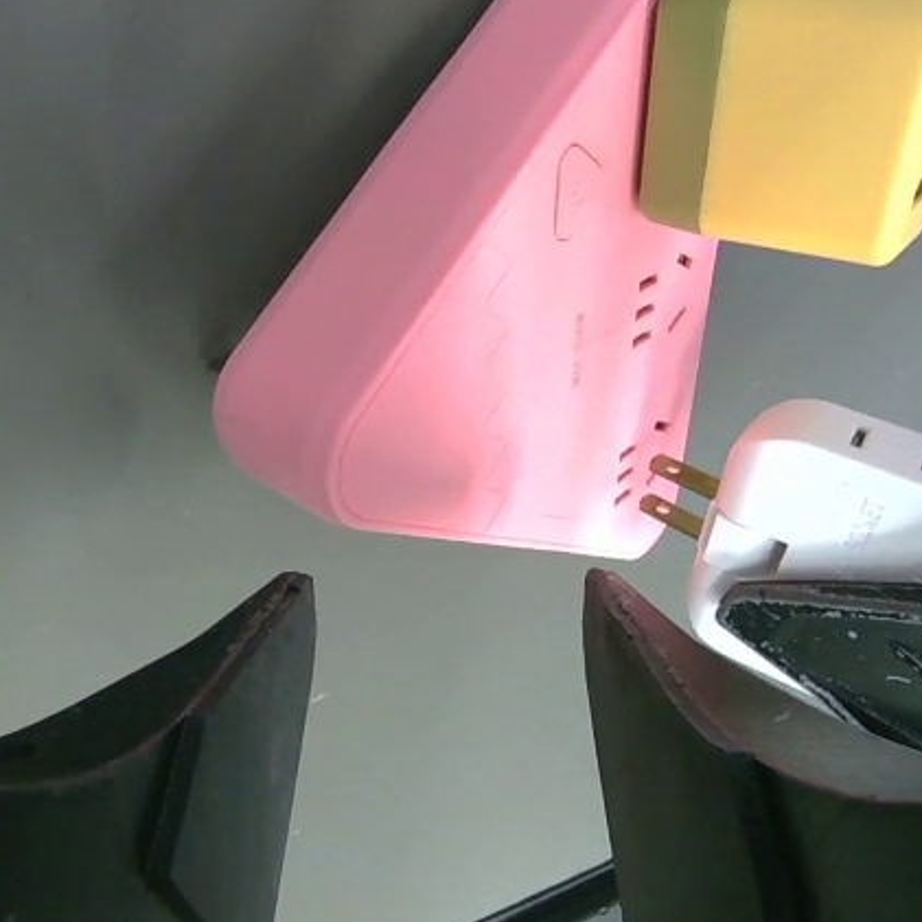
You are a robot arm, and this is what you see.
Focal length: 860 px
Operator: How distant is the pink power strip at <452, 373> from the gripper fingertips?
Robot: roughly 4cm
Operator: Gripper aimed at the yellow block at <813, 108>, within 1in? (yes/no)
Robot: No
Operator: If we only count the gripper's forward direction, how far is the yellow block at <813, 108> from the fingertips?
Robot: The yellow block at <813, 108>: 4cm.
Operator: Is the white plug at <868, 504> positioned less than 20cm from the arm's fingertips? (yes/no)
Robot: Yes
